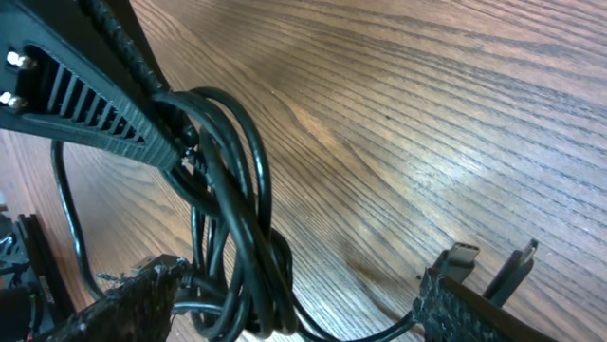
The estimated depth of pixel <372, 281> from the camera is 216 mm.
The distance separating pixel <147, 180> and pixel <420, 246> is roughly 297 mm.
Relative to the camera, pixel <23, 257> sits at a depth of 412 mm.
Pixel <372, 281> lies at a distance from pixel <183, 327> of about 195 mm.
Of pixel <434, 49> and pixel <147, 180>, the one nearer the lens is pixel <434, 49>.
